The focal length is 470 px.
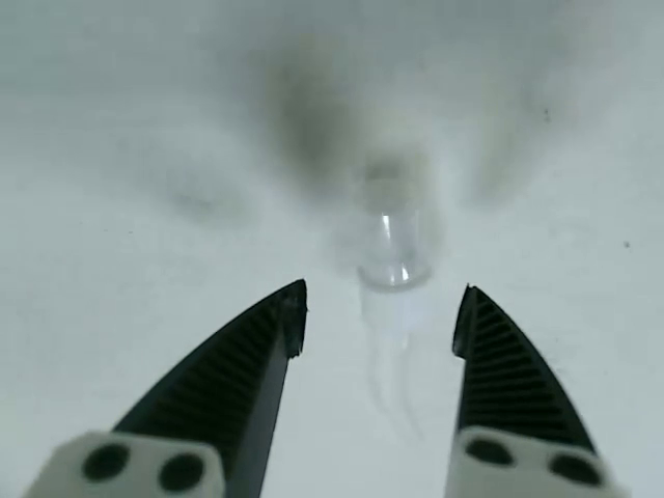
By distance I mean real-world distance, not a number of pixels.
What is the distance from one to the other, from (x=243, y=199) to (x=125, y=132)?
37 millimetres

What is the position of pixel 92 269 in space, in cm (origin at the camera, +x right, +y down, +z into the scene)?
(-8.4, 0.7, 15.9)

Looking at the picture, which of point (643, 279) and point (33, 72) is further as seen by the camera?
point (643, 279)

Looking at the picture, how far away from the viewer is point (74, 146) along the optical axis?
13.3 centimetres

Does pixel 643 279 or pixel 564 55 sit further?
pixel 643 279

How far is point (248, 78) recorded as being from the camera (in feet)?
0.404

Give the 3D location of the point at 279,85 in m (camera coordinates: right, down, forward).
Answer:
(-0.017, -0.043, 0.124)

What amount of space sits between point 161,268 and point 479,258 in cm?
10.9

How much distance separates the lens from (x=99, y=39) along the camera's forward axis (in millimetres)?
117

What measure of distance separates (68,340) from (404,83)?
0.507ft

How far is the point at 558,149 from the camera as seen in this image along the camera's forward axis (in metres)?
0.140

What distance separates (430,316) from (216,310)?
0.262 feet

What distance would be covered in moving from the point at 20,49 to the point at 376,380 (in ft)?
0.541

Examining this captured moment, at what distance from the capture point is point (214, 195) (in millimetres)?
144

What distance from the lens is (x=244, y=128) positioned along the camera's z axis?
131mm

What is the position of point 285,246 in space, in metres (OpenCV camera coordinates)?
(-0.018, -0.001, 0.154)

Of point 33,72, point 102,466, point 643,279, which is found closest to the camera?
point 102,466

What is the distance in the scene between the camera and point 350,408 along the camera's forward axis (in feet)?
0.689

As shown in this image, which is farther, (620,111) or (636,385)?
(636,385)

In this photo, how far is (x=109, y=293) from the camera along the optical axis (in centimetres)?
16.5

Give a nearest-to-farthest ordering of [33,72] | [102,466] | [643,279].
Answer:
[102,466] → [33,72] → [643,279]

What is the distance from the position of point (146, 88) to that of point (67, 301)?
8.8 centimetres

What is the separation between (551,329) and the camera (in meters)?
0.187
